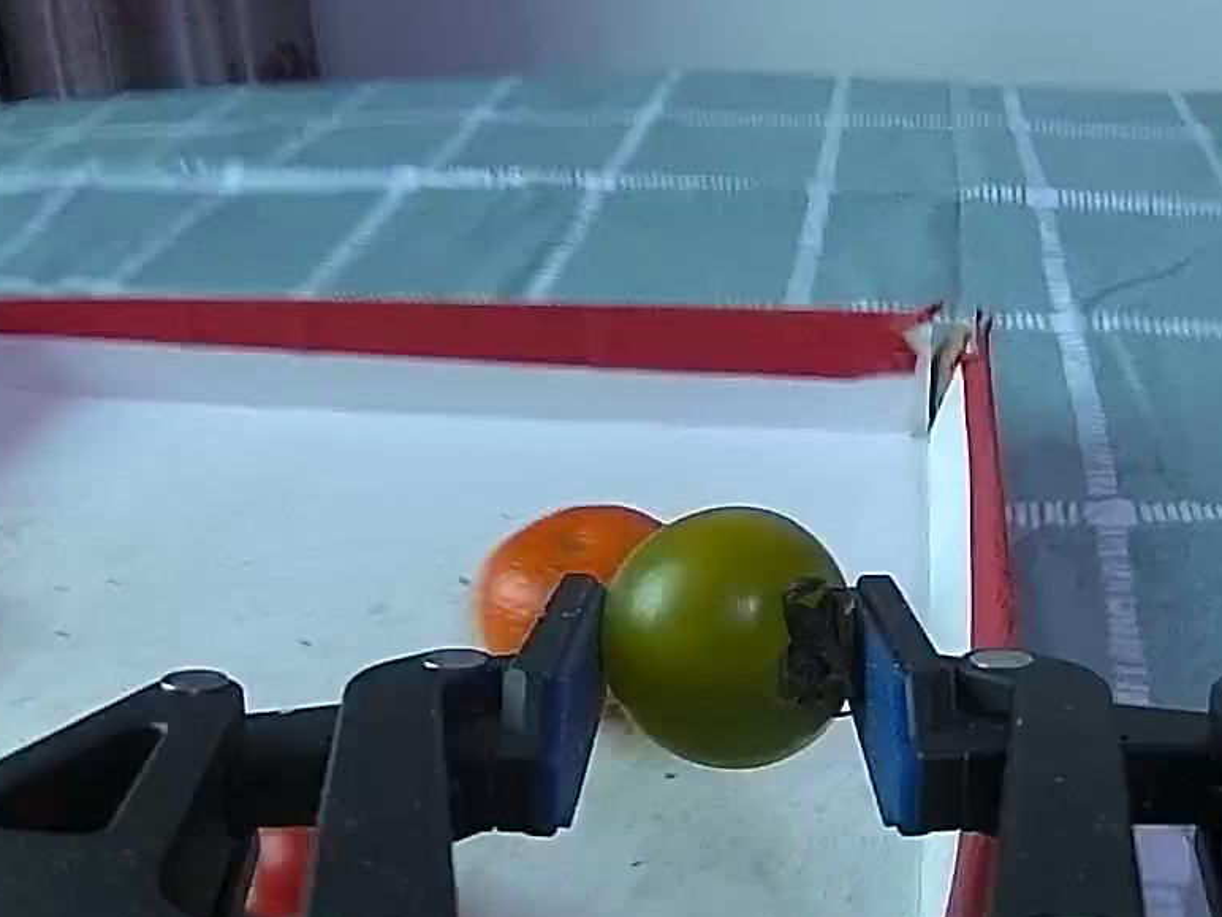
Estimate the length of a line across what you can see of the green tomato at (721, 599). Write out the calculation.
Physical size ≈ 3.0 cm
Edge pixels: (706, 763), (731, 507)
Size in the image = √((731 - 706)² + (763 - 507)²) = 257 px
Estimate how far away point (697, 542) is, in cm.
13.1
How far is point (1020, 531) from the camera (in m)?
0.282
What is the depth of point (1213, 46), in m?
0.992
